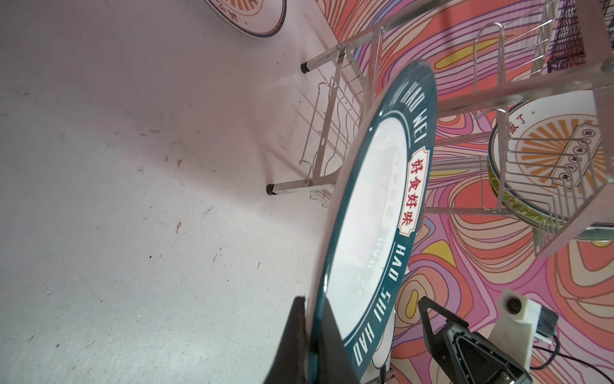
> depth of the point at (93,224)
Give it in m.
0.178 meters
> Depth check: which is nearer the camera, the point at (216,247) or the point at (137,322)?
The point at (137,322)
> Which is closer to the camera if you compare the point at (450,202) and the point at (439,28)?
The point at (439,28)
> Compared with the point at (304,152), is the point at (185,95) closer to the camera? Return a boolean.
True
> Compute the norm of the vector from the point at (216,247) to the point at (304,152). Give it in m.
0.212 meters
